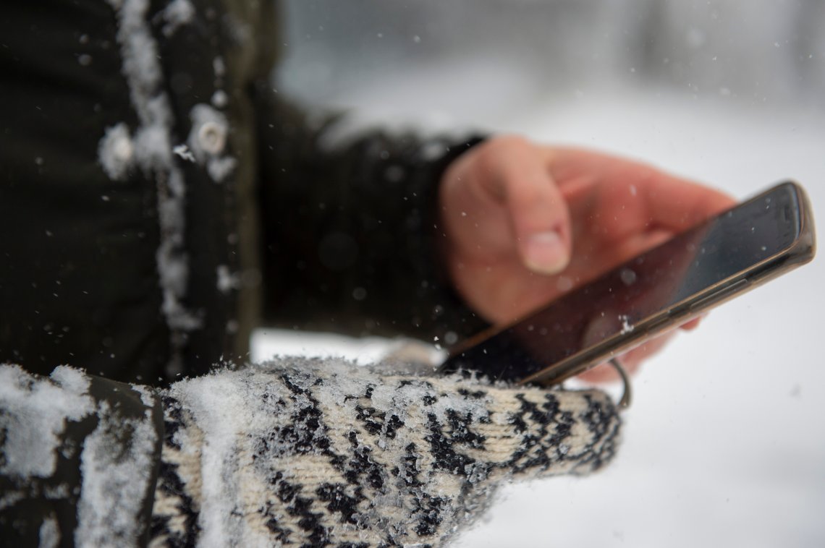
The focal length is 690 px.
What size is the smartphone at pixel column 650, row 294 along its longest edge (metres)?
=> I'd guess 0.155 metres.
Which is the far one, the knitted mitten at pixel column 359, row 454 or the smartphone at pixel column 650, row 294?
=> The smartphone is farther.
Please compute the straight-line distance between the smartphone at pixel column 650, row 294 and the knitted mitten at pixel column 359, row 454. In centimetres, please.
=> 13.1 centimetres
